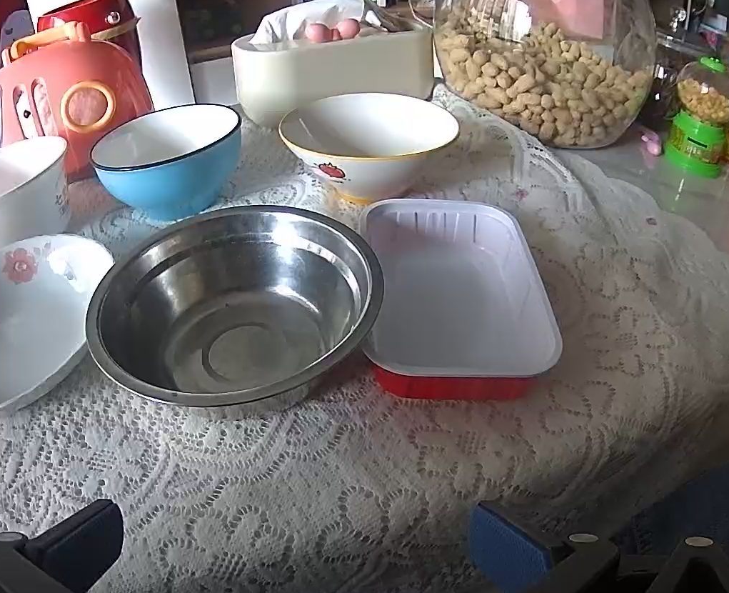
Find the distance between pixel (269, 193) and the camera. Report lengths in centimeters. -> 48.0 centimeters
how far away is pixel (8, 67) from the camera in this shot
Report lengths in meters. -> 0.453 meters
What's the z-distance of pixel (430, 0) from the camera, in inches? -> 74.8 inches
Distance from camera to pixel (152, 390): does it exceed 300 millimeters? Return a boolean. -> False
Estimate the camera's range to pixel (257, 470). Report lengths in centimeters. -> 26.3 centimeters
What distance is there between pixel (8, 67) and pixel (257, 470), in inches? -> 20.5 inches
